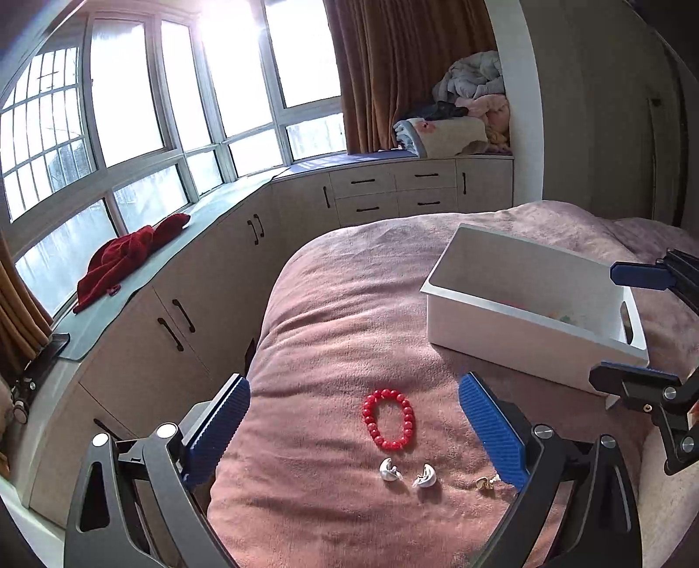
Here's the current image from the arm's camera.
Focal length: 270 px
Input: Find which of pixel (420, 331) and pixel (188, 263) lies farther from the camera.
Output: pixel (188, 263)
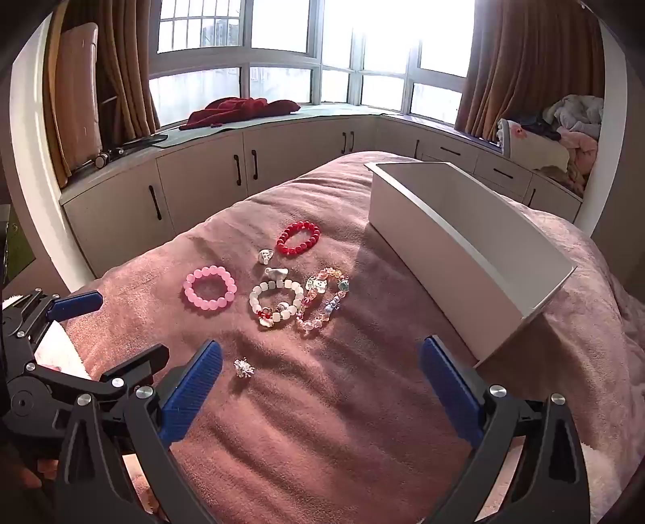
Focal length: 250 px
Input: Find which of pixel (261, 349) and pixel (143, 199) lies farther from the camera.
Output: pixel (143, 199)
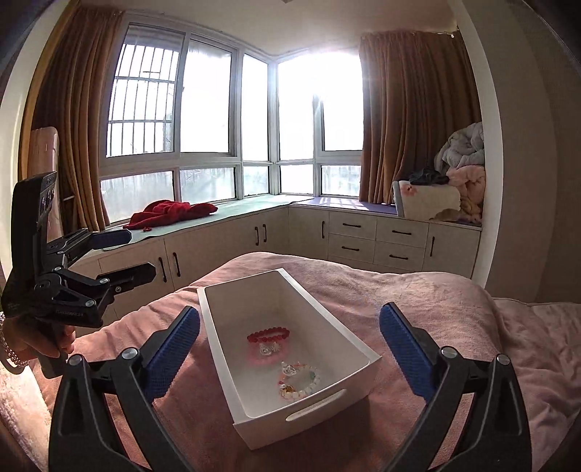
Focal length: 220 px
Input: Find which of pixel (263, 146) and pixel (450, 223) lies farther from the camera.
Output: pixel (263, 146)
